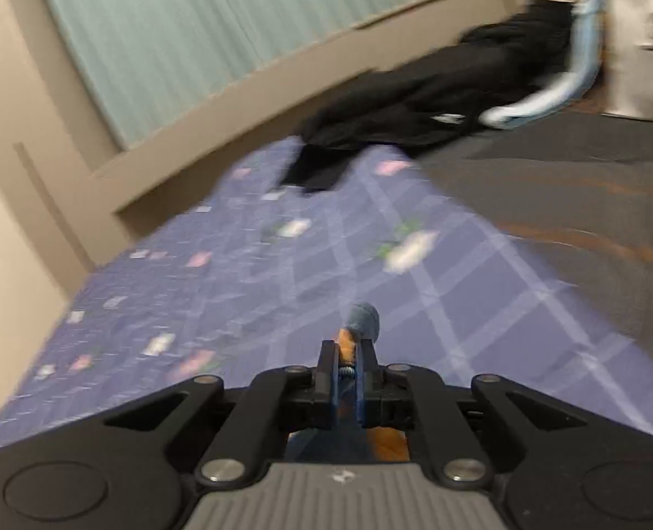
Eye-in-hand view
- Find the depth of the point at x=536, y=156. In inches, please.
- 19.7 inches, roughly.
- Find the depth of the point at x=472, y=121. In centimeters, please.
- Depth: 69.8 centimeters.
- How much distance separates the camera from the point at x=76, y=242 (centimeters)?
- It's 177.2 centimeters away.
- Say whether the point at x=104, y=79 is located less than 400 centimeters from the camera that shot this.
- yes
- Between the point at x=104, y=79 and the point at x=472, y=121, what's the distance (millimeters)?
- My estimate is 2074 millimeters.
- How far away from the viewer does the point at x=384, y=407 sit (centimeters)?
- It's about 9.3 centimeters away.
